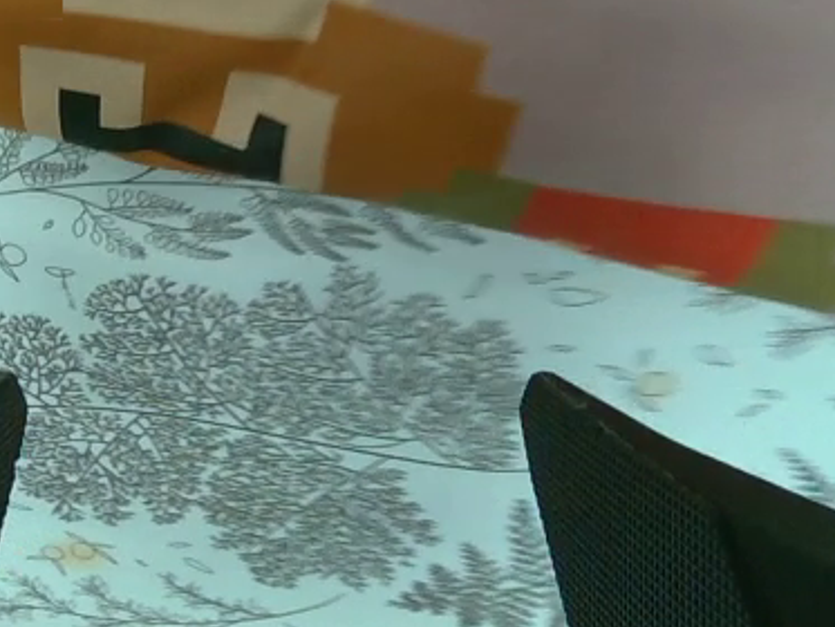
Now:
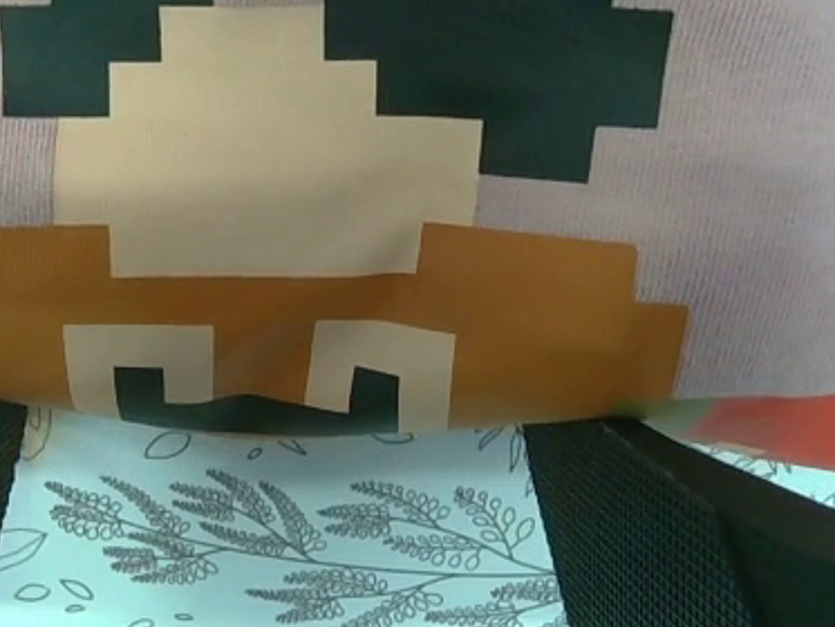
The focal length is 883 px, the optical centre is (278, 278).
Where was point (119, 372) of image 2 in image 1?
moved
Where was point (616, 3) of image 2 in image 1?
moved
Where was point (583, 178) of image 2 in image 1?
moved
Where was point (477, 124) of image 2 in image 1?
moved
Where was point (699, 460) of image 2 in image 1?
on the gripper
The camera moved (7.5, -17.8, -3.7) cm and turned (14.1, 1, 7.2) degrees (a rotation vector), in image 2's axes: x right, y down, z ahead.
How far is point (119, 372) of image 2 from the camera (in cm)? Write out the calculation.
In image 1: it moved, so can't triangulate
Depth by eye ~ 12.5 cm
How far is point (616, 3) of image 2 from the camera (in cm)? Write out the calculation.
In image 1: it moved, so can't triangulate
Depth by eye ~ 10.6 cm
